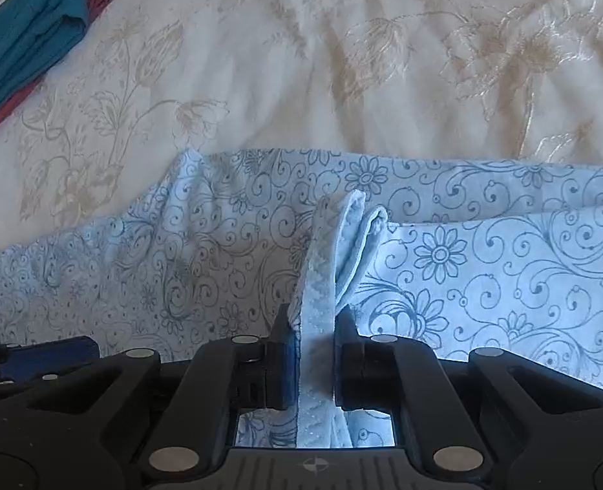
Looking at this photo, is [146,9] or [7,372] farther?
[146,9]

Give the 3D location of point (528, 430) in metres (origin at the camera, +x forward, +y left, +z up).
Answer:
(0.062, -0.033, -0.028)

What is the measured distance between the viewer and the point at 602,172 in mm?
167

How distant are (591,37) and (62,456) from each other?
0.873ft

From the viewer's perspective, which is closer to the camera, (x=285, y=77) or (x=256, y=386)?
(x=256, y=386)

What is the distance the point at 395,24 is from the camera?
0.854 feet

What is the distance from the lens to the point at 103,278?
1.047 ft

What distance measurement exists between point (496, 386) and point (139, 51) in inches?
15.83

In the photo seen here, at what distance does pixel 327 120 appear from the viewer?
26.4 centimetres

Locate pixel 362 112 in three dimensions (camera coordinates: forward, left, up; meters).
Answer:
(0.253, -0.033, 0.072)

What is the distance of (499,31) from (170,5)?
11.51 inches

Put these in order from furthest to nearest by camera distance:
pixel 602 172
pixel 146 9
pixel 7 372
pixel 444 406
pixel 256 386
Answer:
pixel 146 9, pixel 7 372, pixel 602 172, pixel 256 386, pixel 444 406

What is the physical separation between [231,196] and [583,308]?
189 mm

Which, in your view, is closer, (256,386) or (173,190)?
(256,386)

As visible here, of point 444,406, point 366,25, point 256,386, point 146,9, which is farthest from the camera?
point 146,9

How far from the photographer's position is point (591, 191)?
0.548ft

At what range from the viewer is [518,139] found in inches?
8.00

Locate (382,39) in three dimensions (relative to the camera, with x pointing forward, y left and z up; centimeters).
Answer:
(26.3, -4.8, 12.1)

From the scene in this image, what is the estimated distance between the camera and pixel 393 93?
24.7cm

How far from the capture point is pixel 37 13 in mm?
448

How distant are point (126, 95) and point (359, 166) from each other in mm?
244

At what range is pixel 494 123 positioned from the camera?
0.212 metres

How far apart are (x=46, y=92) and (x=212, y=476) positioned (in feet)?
1.757
